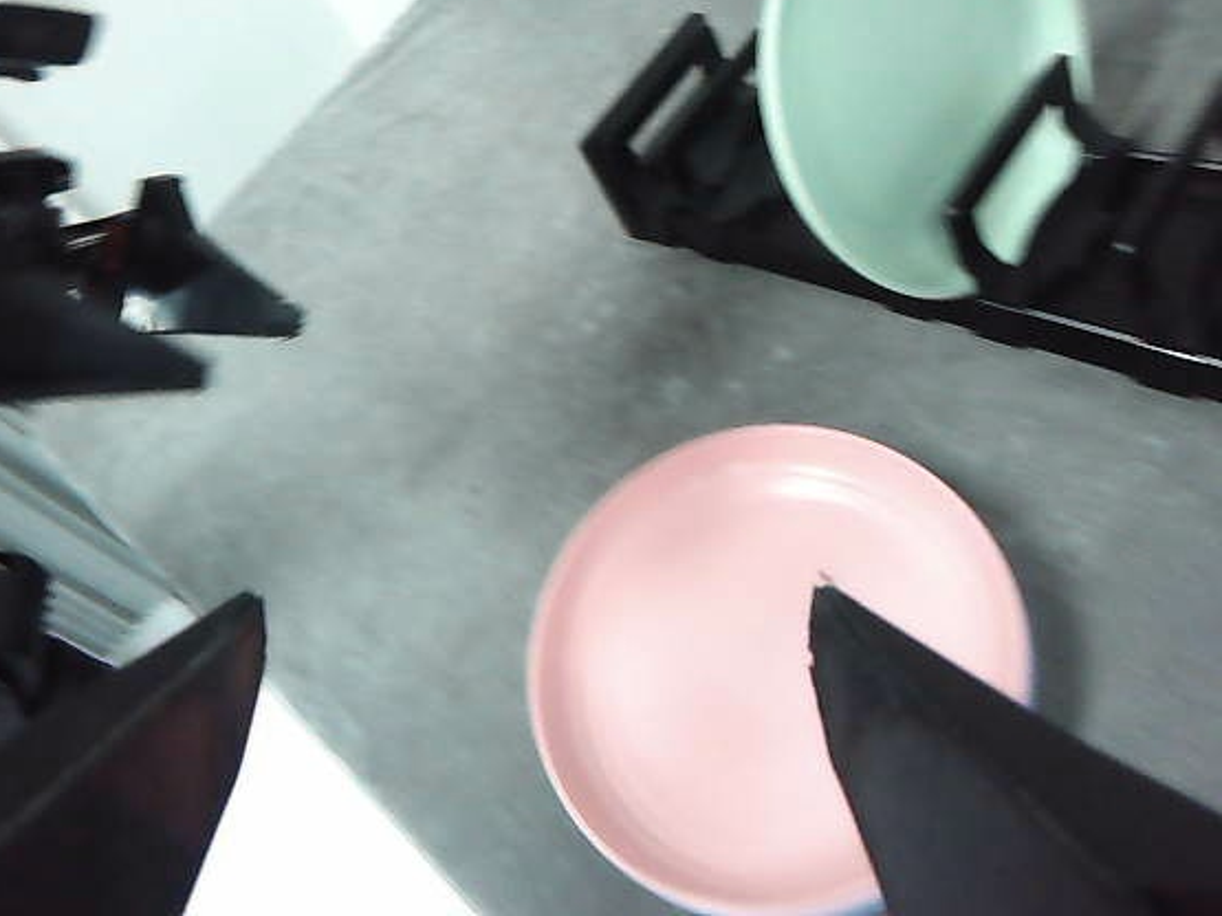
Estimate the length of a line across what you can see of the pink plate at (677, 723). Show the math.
True size ≈ 20.3 cm
Edges: (613, 862), (914, 463)
Size in pixels = sqrt((914 - 613)^2 + (862 - 463)^2) = 500 px
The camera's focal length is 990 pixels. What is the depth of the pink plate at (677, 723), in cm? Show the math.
Distance = focal length * true size / size in pixels = 990 * 20.3 / 500 = 40.2 cm
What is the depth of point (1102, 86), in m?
0.529
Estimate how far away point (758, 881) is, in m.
0.365
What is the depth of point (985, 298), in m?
0.455
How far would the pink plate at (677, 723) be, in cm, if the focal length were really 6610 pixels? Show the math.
Distance = focal length * true size / size in pixels = 6610 * 20.3 / 500 = 268.4 cm
